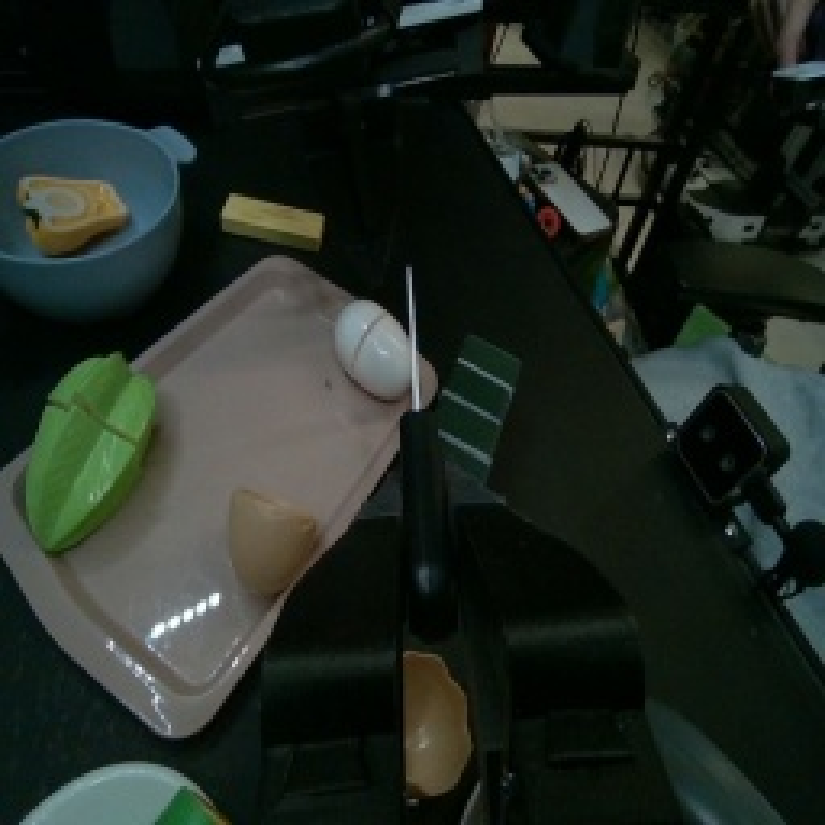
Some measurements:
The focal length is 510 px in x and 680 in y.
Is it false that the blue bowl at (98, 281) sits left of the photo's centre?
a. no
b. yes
a
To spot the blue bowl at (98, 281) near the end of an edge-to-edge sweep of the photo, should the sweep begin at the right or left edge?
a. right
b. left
a
